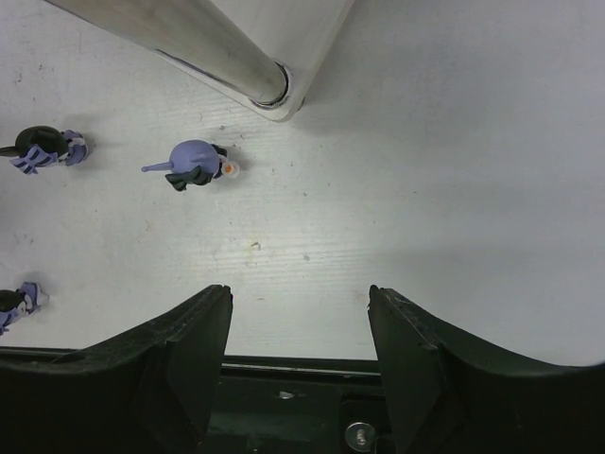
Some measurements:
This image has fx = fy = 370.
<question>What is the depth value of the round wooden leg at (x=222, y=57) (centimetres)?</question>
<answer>13.6</answer>
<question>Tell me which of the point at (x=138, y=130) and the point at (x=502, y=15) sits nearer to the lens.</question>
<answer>point at (x=502, y=15)</answer>
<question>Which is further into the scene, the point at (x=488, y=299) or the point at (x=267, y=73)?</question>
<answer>point at (x=488, y=299)</answer>
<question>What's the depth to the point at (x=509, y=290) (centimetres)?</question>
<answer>29.2</answer>
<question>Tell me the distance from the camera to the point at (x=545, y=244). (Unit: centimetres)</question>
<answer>28.1</answer>
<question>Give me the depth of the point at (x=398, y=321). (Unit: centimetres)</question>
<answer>10.2</answer>
